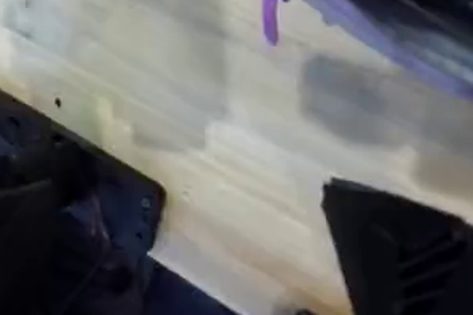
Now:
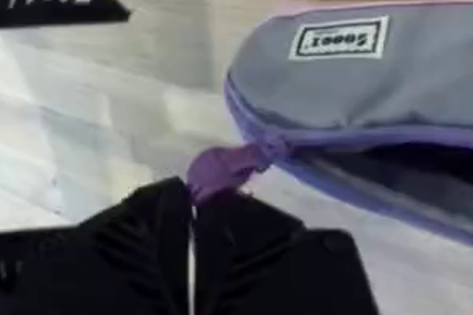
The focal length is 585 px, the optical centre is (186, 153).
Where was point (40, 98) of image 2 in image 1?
out of view
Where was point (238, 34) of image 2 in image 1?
out of view
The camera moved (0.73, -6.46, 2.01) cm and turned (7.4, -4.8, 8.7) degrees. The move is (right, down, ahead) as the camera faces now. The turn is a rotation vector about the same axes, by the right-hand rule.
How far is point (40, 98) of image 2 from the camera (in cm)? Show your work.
Match in image 1: out of view, so can't triangulate
Estimated depth: about 44.4 cm
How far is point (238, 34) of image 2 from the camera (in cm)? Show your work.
Match in image 1: out of view, so can't triangulate
Estimated depth: about 33.2 cm
